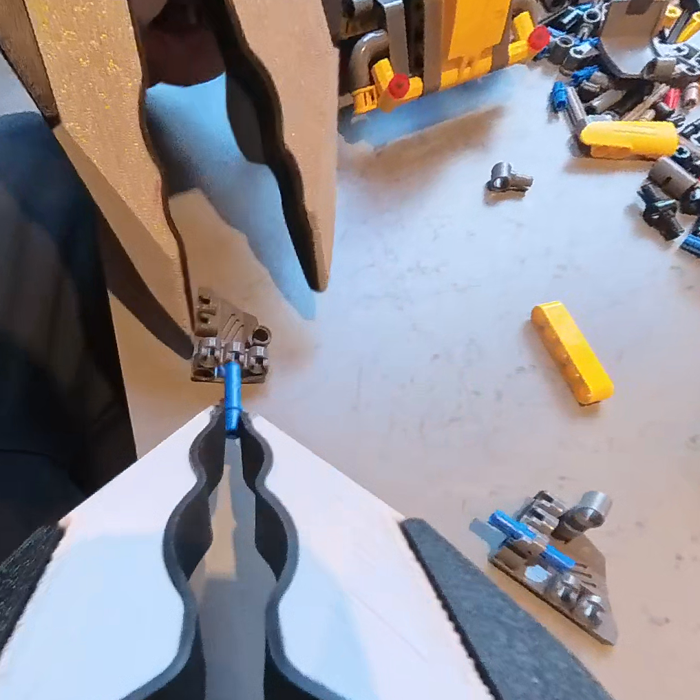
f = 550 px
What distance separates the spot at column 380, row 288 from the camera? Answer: 0.222 m
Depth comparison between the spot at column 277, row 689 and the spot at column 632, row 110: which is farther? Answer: The spot at column 632, row 110
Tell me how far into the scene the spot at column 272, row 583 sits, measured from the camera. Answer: 0.151 m
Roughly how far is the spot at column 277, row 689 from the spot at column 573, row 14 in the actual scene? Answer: 0.335 m
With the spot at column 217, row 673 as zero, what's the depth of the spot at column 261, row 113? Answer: 0.046 m
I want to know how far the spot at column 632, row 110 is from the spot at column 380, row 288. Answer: 0.146 m
